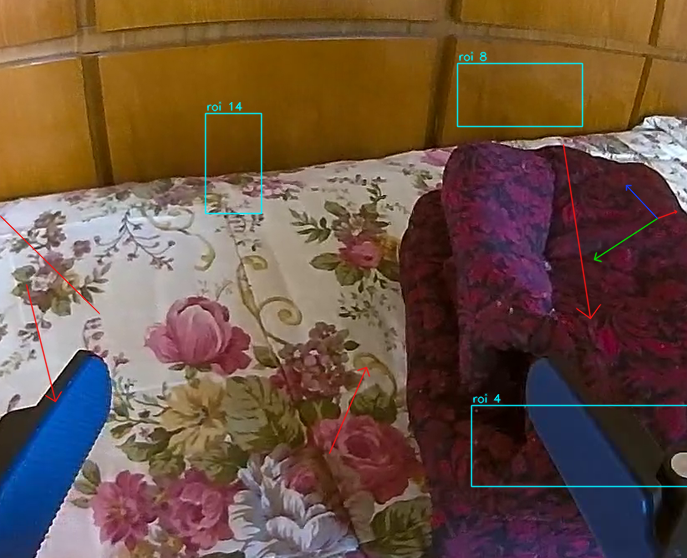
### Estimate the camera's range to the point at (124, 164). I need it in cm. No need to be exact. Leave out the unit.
49

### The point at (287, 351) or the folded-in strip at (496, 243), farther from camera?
point at (287, 351)

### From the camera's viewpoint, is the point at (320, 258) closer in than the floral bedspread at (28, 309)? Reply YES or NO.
NO.

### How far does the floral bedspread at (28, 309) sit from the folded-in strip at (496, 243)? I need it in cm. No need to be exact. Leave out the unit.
31

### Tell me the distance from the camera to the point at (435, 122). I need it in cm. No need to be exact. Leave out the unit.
58

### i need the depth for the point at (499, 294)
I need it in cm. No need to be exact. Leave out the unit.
18

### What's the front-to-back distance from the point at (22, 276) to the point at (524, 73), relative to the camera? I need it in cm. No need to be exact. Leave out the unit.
23

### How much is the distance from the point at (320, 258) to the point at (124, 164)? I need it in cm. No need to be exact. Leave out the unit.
26

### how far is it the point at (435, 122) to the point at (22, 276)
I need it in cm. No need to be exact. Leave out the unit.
47

